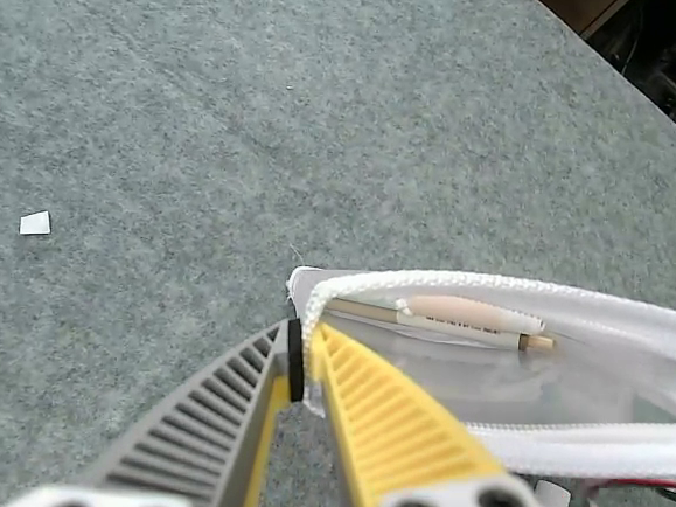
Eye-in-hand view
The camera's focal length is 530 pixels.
Which one is less deep in the scene, the surface at (239,476) or the pouch near (570,384)?
surface at (239,476)

What is the depth value of the surface at (227,90) in mm? A rough figure will do.
339

the surface at (424,4) vs the surface at (494,506), which is further away
surface at (424,4)

camera to the surface at (223,459) distance pls
Give it in mm. A rough figure will do.
88

How much farther into the scene does the surface at (670,276) lie than the surface at (6,215) in mm? A rough figure will do.
129

How far is the pouch near (570,384) from the surface at (494,506) in mm? A rough figure will do.
126

